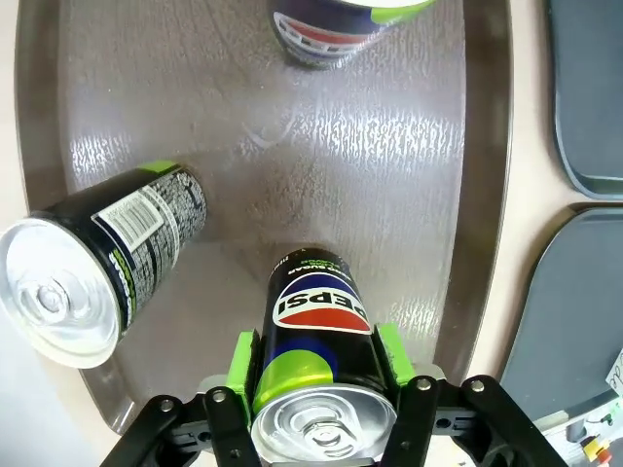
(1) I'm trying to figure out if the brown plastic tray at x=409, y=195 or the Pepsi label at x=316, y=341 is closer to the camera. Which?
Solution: the Pepsi label
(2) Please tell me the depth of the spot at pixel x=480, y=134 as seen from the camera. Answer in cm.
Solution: 18.9 centimetres
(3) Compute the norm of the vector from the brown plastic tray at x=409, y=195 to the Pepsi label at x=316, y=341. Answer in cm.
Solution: 11.5 centimetres
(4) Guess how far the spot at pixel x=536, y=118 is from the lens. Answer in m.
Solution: 0.193 metres
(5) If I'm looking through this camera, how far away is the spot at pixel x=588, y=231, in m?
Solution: 0.225 metres
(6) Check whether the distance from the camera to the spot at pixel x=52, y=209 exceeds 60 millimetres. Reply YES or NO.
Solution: YES
